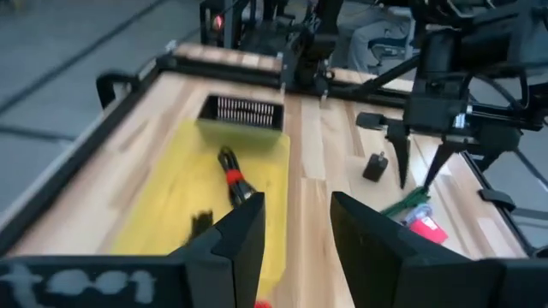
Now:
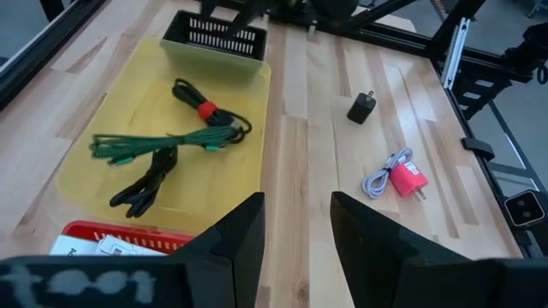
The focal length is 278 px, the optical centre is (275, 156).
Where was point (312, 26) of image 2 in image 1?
[324, 95]
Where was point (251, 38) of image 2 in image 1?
[270, 111]
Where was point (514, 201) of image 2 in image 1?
[545, 251]
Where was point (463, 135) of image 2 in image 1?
[480, 187]
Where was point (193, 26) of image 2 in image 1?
[221, 105]
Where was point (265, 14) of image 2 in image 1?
[282, 88]
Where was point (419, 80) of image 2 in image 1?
[429, 137]
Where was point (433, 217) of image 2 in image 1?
hidden
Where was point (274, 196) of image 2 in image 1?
[298, 256]
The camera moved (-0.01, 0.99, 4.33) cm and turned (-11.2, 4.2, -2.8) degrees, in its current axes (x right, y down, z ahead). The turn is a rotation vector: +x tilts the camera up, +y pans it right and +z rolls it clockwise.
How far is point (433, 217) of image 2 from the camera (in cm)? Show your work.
Same point in image 1: hidden, so can't triangulate
Estimated depth: about 39.8 cm
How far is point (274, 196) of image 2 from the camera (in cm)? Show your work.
Same point in image 1: (298, 256)
Lens distortion: small
With the camera's turn undone = (298, 256) rotated by (11.2, -4.2, 2.8) degrees = (274, 198)
Shift in y = 198 - 196 = 2 px, too small to triangulate
Estimated depth: about 36.1 cm
